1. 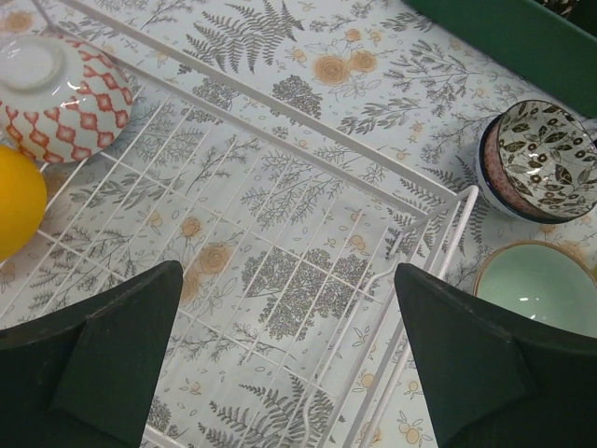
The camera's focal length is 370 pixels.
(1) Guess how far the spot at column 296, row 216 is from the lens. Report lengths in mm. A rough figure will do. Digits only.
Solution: 369
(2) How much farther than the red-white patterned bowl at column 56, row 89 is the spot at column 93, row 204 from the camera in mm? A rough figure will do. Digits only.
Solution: 75
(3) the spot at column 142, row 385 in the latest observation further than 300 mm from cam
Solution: no
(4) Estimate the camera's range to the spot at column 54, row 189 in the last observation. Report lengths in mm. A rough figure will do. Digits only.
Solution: 356
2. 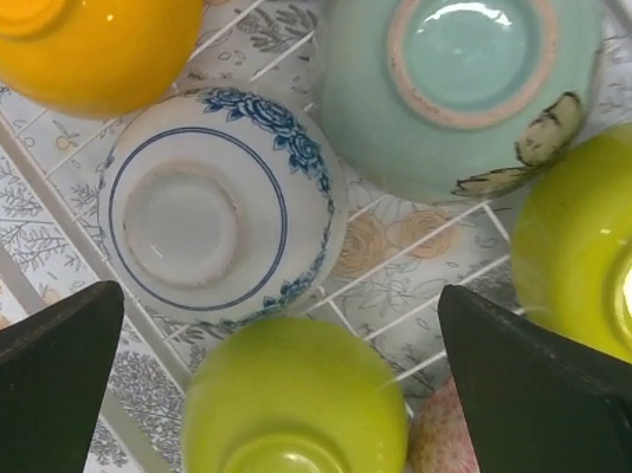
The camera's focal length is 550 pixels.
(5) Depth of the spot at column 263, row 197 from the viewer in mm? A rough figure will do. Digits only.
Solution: 208
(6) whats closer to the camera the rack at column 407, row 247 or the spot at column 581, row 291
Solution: spot at column 581, row 291
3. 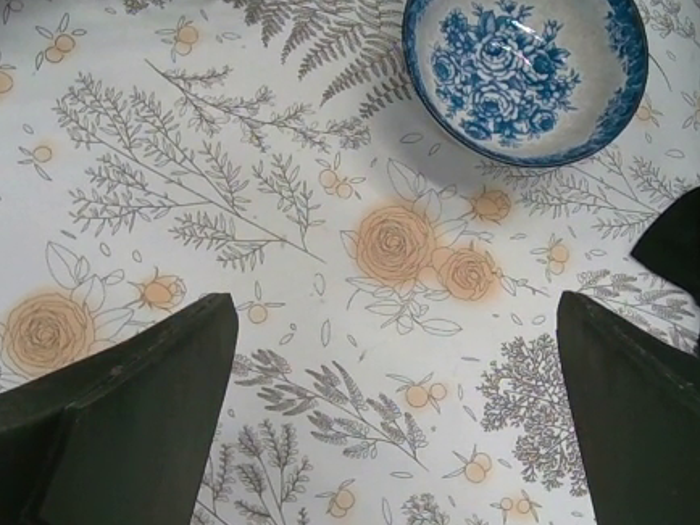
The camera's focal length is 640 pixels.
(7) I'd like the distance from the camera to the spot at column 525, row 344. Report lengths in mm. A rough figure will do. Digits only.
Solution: 325
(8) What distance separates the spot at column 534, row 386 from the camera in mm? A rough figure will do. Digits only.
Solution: 323
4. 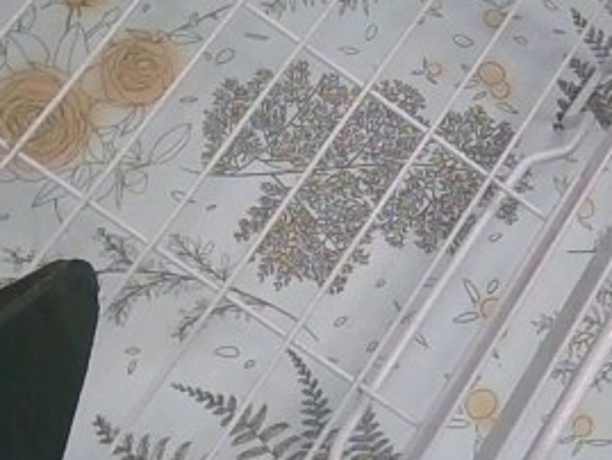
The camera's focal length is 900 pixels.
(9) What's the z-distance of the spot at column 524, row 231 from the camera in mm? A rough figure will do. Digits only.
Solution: 355
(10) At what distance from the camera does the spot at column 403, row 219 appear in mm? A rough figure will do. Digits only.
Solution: 347
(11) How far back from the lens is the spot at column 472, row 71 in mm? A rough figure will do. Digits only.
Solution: 357
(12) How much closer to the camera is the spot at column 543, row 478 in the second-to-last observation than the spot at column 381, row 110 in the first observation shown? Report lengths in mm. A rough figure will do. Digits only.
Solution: 89
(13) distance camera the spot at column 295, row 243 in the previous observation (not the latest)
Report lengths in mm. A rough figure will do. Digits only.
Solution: 323
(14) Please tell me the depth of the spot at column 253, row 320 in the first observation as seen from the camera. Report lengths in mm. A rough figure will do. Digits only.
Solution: 339
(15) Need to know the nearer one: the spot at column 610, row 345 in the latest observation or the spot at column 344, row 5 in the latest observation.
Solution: spot at column 610, row 345 in the latest observation
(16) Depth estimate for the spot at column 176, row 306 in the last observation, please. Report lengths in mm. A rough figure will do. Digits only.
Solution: 331
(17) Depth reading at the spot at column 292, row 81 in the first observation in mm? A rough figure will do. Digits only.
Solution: 409
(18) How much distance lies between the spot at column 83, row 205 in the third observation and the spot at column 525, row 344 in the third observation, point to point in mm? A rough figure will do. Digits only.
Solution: 232
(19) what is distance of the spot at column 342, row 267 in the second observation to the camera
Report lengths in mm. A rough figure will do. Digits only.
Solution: 306
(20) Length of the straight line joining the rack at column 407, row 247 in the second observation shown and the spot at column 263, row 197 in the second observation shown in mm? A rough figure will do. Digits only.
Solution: 116
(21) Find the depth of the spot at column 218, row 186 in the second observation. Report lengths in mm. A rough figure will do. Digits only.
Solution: 200
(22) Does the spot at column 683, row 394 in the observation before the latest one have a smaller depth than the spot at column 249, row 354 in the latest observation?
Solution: yes
